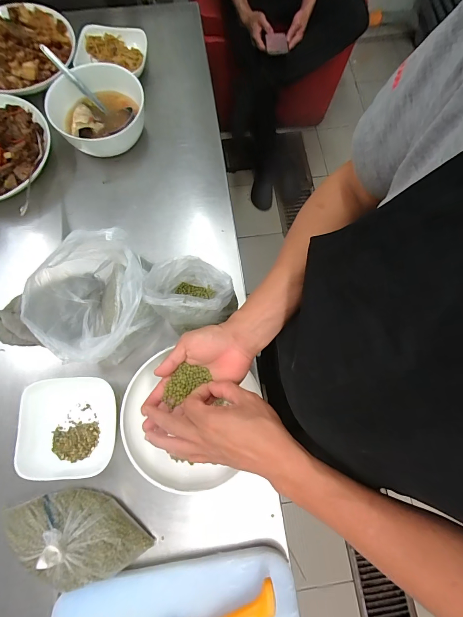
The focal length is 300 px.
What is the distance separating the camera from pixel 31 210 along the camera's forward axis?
59.0 cm

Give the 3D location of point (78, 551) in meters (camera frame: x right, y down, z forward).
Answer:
(-0.212, 0.337, 0.410)

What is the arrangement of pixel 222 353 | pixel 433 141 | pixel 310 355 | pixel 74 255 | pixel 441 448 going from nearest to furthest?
pixel 441 448
pixel 433 141
pixel 310 355
pixel 222 353
pixel 74 255

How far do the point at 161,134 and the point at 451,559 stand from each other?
0.780 m

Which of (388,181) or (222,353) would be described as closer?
(388,181)

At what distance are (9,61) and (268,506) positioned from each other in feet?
3.289

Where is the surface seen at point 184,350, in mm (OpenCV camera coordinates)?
(-60, 54, 388)

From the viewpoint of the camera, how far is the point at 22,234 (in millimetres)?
584

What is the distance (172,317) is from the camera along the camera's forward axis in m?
0.466

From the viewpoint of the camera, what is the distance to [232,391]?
0.356 m

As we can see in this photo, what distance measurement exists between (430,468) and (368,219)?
7.14 inches

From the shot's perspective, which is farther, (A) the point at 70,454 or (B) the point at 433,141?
(A) the point at 70,454

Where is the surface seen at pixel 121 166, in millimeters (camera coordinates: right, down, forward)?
(-231, -297, 639)

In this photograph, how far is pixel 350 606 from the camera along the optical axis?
1142mm

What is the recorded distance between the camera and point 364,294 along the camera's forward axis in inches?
9.69

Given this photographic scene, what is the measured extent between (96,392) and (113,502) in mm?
170

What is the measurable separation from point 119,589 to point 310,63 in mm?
1435

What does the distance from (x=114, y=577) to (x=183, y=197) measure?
657 mm

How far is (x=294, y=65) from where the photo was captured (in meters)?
1.039

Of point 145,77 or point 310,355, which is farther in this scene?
point 145,77

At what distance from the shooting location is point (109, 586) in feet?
1.388

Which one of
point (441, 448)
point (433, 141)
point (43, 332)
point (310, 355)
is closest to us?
point (441, 448)

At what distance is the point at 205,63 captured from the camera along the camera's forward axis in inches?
30.84
